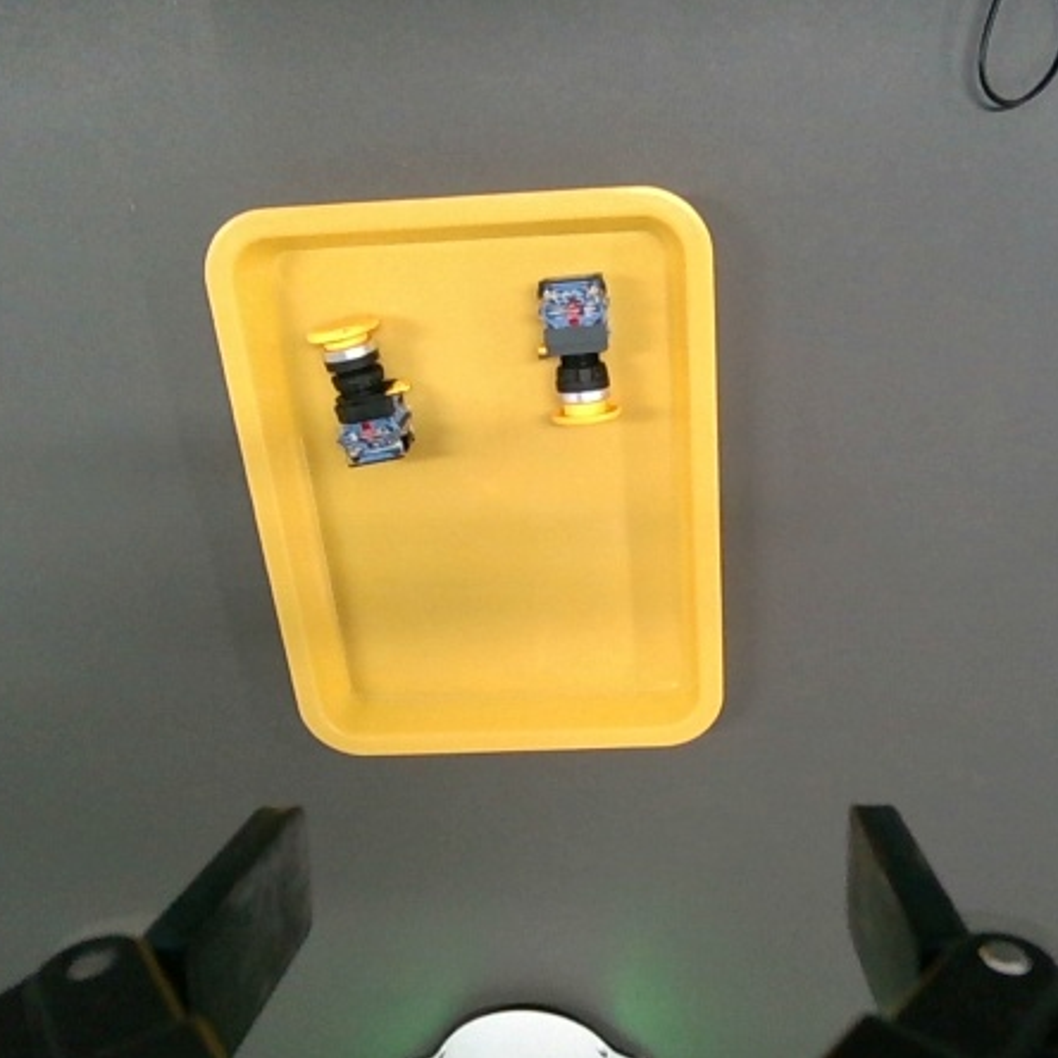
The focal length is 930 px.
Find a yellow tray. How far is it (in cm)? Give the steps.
Pixel: (506, 587)
Edges: (249, 482), (716, 463)
Apparent span = √((716 − 249)² + (482 − 463)²) = 467 px
Physical span ≈ 26.5 cm
Depth = focal length × physical span ÷ apparent span = 930 × 26.5 ÷ 467 = 52.8 cm
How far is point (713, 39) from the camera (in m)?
0.465
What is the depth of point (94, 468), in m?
0.556
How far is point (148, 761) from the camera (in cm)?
63.2
